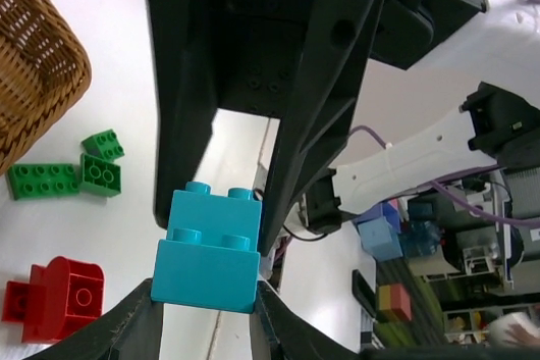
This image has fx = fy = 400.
Q: Pushing the red lego at (60, 300) from its right side in the image, would it travel toward the edge or the middle of the photo?
(A) the edge (B) the middle
A: A
Q: Imagine looking back at the camera from the far side of the scene. Would the green brick at (33, 182) be on your right or left compared to the blue brick at (207, 256)?
(A) right (B) left
A: A
Q: Which vertical edge of the picture, right or left, is nearest to the green brick at (33, 182)?
(A) right (B) left
A: B
Q: Shifting the red lego at (60, 300) which way, right or left in the camera view, would widen the horizontal gap between it and the blue brick at (207, 256)?
(A) left (B) right
A: A
Q: Someone says the red lego at (60, 300) is farther from the camera than the blue brick at (207, 256). Are they right?
(A) yes (B) no
A: A
